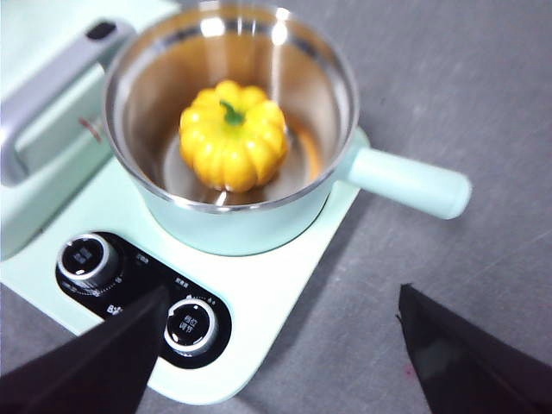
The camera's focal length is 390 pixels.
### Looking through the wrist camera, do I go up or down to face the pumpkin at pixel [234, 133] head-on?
up

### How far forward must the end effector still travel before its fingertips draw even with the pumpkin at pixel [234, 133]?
16.6 cm

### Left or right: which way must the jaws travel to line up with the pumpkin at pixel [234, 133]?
left

